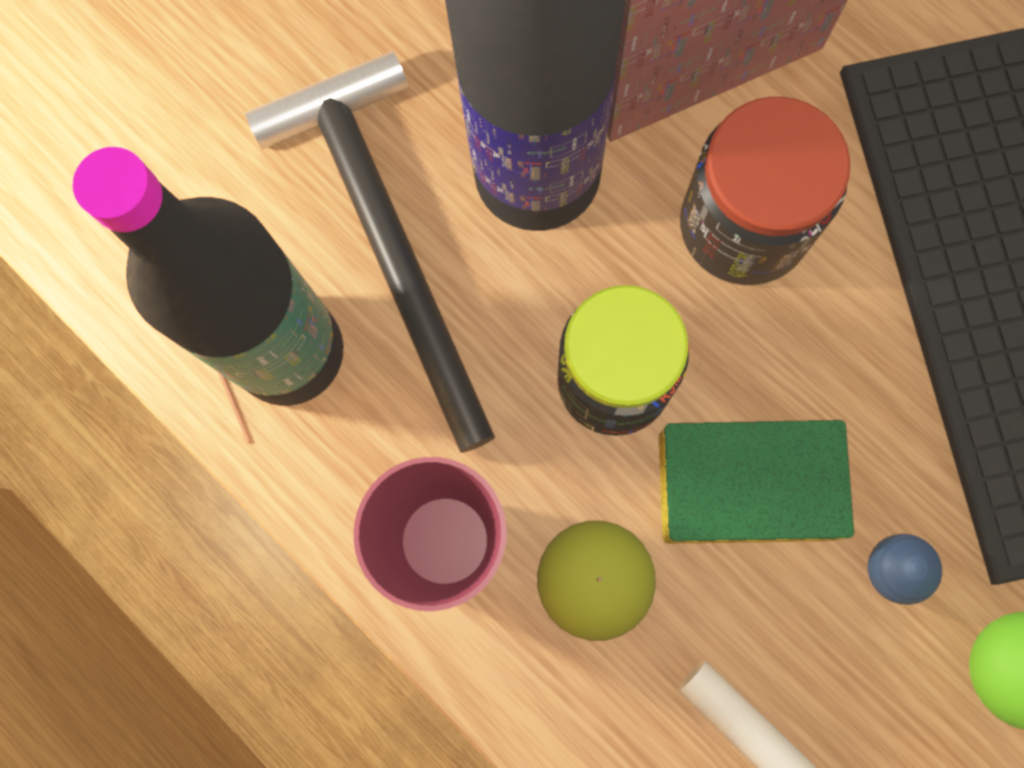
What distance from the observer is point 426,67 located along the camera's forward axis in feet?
2.479

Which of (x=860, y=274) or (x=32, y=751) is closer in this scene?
(x=860, y=274)

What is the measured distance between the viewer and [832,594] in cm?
67.9

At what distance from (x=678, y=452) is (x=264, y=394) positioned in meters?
0.260

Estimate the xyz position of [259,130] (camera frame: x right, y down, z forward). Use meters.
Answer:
(-0.171, -0.172, 0.724)

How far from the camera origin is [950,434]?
68.7 cm

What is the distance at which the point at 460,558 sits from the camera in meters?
0.685

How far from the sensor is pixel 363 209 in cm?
71.2

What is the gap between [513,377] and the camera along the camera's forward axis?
0.711 m

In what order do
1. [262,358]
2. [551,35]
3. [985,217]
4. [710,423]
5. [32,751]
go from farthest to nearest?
[32,751]
[985,217]
[710,423]
[262,358]
[551,35]

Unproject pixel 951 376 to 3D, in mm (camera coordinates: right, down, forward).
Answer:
(283, -5, 689)

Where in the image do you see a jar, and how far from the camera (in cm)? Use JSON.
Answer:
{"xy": [764, 190], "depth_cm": 61.7}

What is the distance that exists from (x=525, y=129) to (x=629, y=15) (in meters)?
0.085

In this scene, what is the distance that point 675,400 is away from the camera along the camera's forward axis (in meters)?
0.705

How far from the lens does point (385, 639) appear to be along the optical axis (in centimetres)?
68.1

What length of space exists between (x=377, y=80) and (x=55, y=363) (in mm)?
922

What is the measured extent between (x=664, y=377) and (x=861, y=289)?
0.651ft

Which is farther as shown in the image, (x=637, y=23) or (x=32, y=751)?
(x=32, y=751)
